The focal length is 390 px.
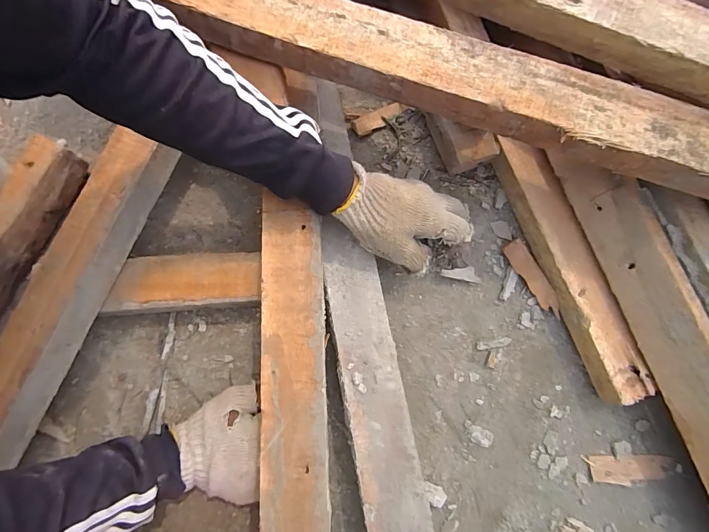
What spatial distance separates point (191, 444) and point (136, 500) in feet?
0.194

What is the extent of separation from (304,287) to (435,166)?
255 mm

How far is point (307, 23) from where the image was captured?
1.091 ft

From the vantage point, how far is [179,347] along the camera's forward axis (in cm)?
45.0

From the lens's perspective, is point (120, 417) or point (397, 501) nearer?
point (397, 501)

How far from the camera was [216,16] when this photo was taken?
0.331 meters

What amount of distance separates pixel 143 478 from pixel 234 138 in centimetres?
29.2

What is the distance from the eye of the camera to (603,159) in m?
0.344

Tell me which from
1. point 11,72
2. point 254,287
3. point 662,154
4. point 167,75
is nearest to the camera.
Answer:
point 11,72

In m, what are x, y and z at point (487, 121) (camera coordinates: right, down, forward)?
(0.118, -0.128, 0.345)

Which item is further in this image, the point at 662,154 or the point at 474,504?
the point at 474,504

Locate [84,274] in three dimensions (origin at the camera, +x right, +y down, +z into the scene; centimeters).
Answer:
(-26.6, 0.8, 38.4)

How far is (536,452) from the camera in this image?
1.423ft

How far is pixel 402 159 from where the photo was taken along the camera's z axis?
1.666 ft

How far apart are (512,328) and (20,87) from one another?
0.484m

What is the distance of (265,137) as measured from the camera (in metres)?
0.308

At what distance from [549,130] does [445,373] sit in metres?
0.274

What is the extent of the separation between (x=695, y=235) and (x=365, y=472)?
401mm

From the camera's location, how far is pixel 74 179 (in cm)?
46.7

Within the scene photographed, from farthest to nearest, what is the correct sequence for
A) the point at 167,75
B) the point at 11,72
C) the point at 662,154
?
the point at 662,154
the point at 167,75
the point at 11,72

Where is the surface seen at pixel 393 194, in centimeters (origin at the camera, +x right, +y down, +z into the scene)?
(3.7, -6.8, 37.1)

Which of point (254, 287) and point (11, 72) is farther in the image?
point (254, 287)

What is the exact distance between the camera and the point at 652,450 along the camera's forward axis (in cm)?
43.9
